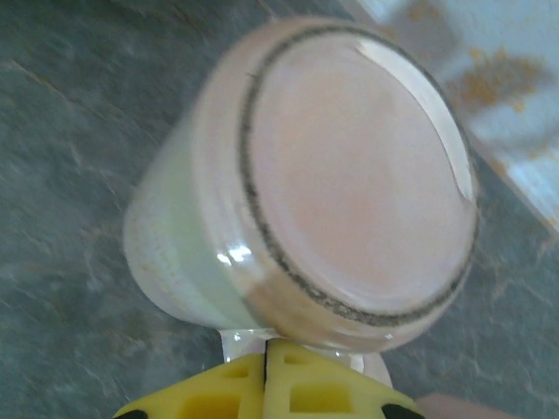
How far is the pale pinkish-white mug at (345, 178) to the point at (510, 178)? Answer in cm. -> I'd say 29.6 centimeters.
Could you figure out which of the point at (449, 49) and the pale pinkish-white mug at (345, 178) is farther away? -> That would be the point at (449, 49).
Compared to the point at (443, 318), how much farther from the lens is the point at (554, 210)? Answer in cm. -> The gap is 7.4 centimeters.
